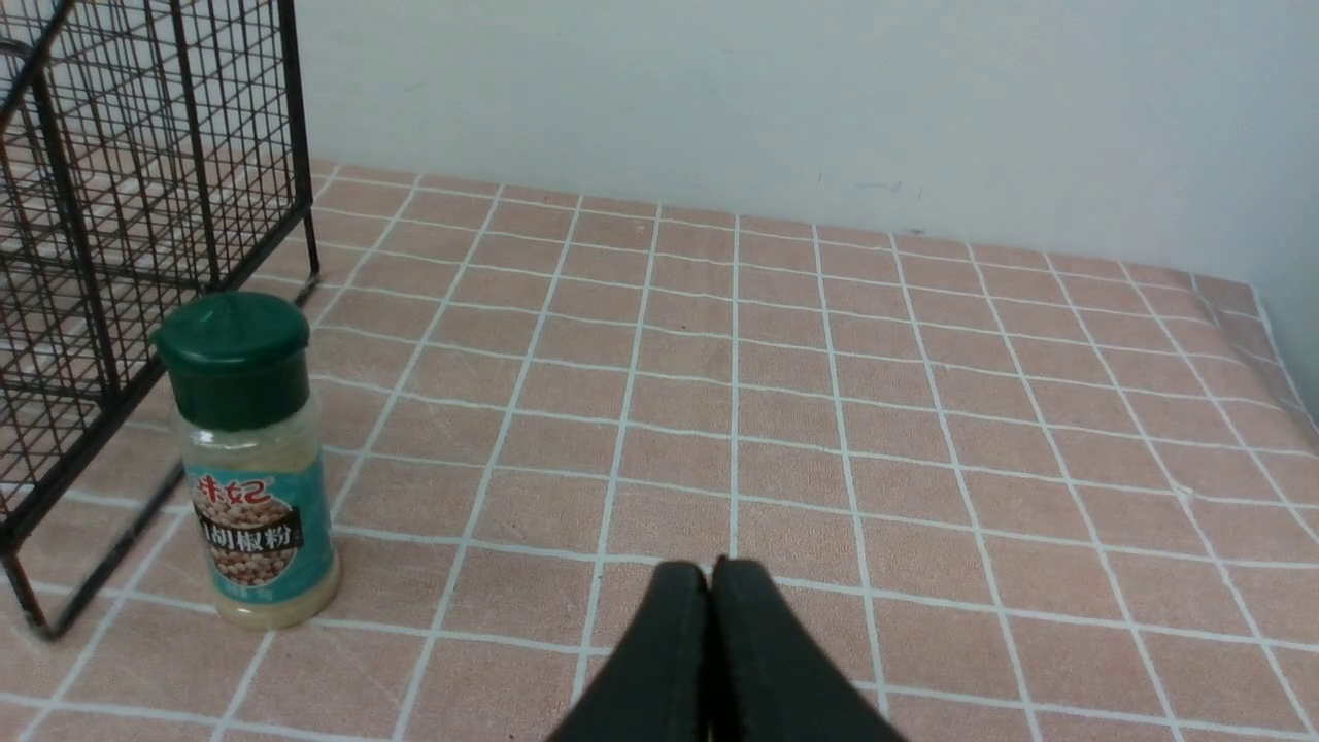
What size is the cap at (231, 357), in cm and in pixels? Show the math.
Real size: about 3.9 cm
Edges: (231, 292), (231, 430)
Size in pixels = 430 - 292 = 138 px
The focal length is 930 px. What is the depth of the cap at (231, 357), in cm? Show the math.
Depth = focal length * real size / size in pixels = 930 * 3.9 / 138 = 26.3 cm
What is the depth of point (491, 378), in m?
0.42
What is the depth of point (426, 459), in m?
0.37
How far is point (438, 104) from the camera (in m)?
0.57
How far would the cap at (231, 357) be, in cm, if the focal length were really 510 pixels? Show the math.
Depth = focal length * real size / size in pixels = 510 * 3.9 / 138 = 14.4 cm
